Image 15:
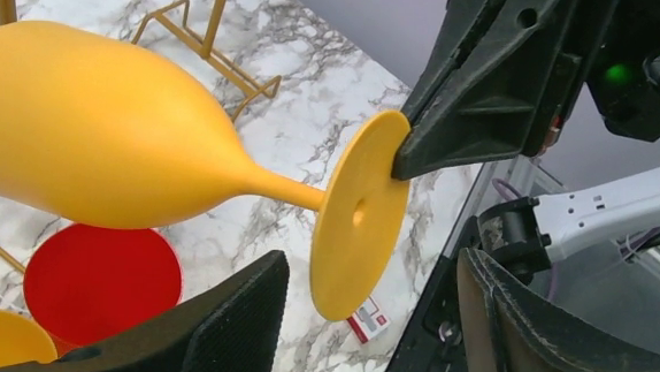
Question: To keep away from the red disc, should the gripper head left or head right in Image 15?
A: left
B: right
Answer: B: right

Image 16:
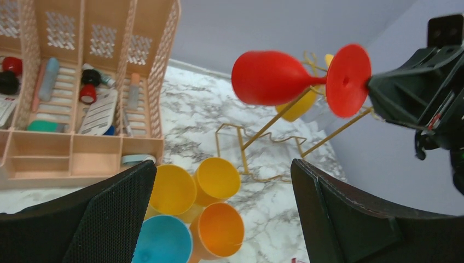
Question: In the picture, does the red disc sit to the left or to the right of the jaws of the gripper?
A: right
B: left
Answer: A: right

